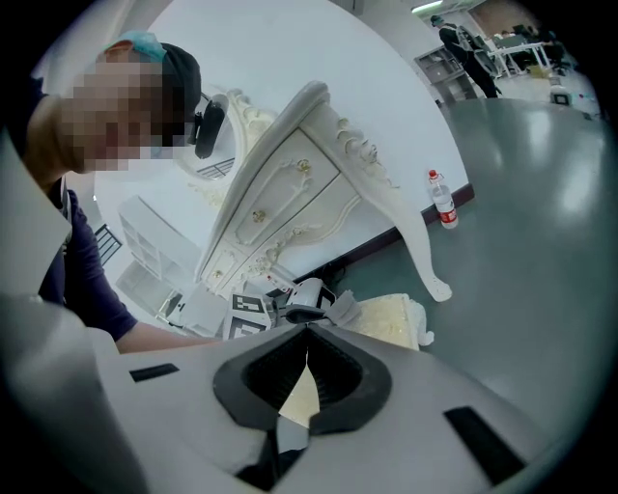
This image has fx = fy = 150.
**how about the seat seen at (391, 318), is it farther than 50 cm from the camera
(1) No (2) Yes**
(1) No

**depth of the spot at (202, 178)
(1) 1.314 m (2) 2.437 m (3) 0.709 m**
(3) 0.709 m

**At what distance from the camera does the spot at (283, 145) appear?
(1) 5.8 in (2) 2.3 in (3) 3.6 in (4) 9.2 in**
(4) 9.2 in

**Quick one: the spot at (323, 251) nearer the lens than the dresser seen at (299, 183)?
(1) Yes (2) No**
(2) No

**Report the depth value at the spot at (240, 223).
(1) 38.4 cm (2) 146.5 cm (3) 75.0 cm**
(1) 38.4 cm

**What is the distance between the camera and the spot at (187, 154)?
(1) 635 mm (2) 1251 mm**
(1) 635 mm

